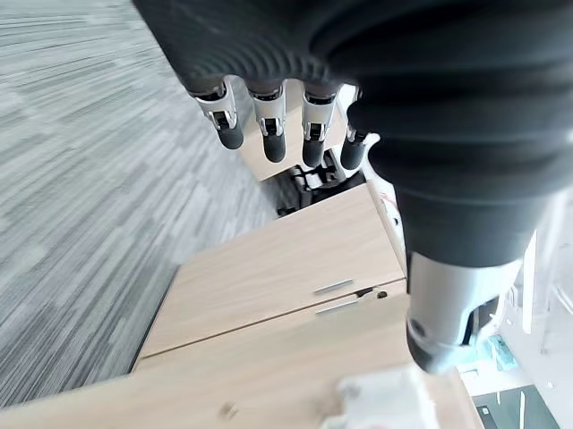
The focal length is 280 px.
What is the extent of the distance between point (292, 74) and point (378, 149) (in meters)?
0.031

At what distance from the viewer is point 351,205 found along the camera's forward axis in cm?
87.2

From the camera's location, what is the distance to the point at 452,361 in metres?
0.081

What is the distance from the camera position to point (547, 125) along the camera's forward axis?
4.2 cm

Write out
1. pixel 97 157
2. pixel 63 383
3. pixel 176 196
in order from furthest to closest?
pixel 176 196 → pixel 97 157 → pixel 63 383

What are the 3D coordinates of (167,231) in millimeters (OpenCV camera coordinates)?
(-527, 5, 1183)

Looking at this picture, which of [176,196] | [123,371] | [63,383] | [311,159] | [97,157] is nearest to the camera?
[311,159]

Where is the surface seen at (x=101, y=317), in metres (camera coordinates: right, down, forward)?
(-0.550, 0.255, 0.807)

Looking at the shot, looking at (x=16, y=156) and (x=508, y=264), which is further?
(x=16, y=156)

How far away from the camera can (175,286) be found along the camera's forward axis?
0.986m

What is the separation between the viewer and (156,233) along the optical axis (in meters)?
1.119

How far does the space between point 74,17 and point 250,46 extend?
1637 mm

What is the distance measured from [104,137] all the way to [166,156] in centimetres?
32.0

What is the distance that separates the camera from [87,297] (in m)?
0.792

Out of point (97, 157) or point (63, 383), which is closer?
point (63, 383)

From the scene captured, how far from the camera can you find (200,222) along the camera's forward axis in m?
1.419

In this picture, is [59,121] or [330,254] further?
[59,121]

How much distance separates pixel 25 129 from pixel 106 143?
0.271m

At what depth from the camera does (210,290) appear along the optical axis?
0.870 meters

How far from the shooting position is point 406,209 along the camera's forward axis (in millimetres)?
62

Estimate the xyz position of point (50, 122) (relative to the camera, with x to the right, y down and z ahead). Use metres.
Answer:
(-0.767, -0.340, 0.883)

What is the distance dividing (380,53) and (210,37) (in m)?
0.041

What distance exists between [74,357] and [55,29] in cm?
117.6
